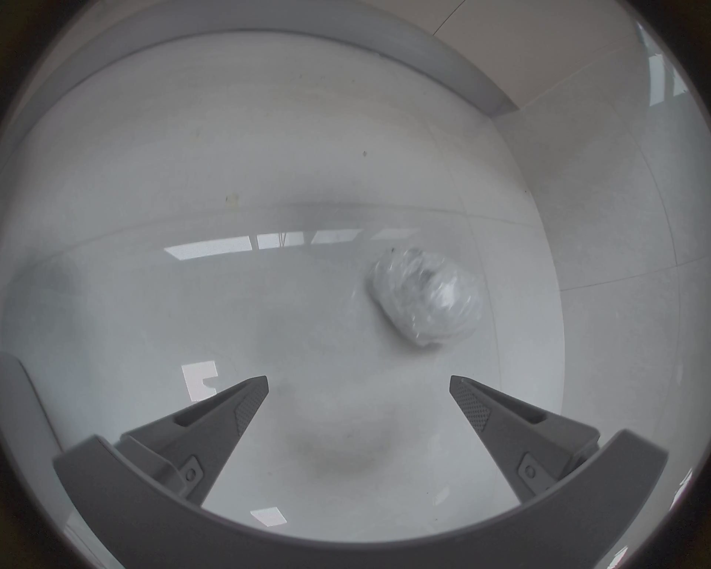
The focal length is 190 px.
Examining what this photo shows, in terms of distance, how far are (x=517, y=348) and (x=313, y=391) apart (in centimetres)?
33.1

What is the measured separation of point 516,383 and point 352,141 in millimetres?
424

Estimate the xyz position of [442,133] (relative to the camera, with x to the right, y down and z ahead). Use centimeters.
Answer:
(15.4, -26.7, 26.6)

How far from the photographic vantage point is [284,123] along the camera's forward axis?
0.477 ft

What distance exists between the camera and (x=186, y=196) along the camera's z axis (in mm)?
103

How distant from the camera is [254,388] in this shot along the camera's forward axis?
7.4cm

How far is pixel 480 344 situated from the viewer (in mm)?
202

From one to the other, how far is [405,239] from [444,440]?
8.53 inches

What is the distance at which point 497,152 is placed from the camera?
405 millimetres

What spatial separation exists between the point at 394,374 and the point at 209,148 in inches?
9.57

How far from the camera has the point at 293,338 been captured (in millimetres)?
121

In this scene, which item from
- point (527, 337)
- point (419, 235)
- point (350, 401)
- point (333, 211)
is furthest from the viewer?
point (527, 337)

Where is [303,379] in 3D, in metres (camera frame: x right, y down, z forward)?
(-0.035, 0.063, 0.118)

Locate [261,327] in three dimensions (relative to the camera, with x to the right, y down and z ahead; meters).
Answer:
(-0.059, 0.027, 0.114)

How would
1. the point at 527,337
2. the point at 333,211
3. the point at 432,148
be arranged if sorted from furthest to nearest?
1. the point at 527,337
2. the point at 432,148
3. the point at 333,211

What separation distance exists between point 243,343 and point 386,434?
13.3cm

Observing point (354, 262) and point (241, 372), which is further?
point (354, 262)

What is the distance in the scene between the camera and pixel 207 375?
0.307ft

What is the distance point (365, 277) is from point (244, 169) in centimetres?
13.0

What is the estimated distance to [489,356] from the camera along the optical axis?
20.8 centimetres

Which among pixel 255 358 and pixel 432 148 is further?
pixel 432 148

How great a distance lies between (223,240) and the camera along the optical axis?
0.112m
